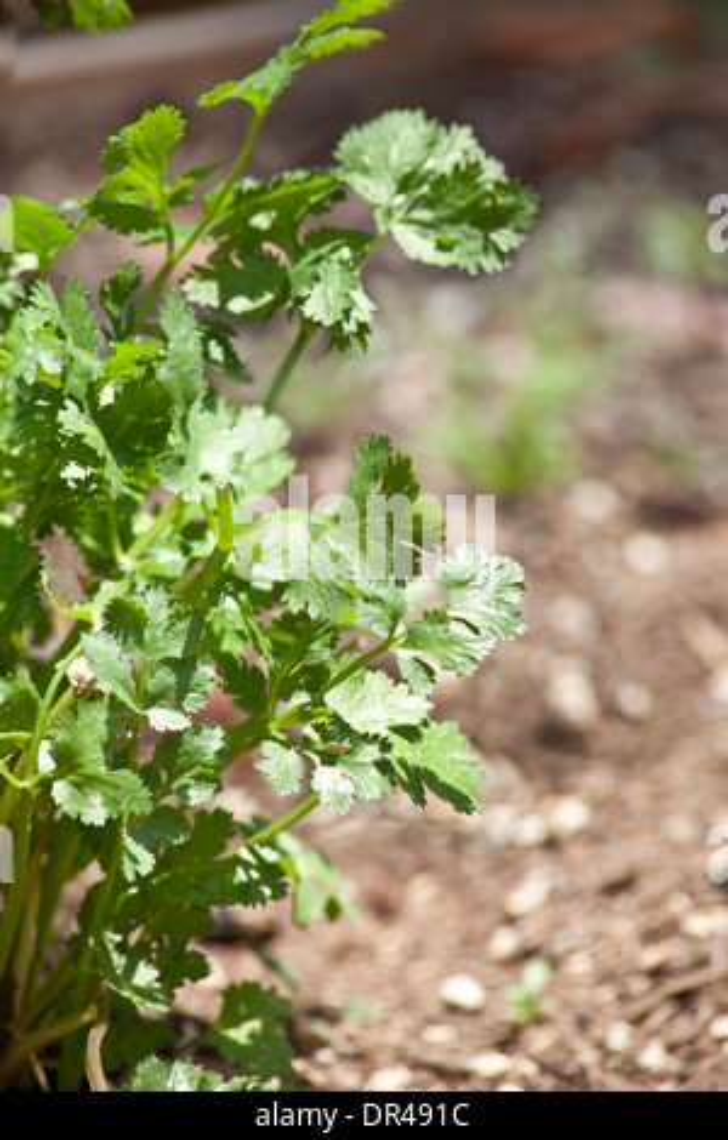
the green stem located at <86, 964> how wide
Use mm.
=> Approx. 3mm.
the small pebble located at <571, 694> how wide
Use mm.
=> Approx. 16mm.
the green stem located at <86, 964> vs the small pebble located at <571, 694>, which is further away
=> The small pebble.
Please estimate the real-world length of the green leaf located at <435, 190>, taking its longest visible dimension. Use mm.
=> Approx. 45mm.
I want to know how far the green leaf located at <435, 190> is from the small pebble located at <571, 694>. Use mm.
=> Approx. 273mm.
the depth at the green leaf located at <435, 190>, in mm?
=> Approx. 450mm.
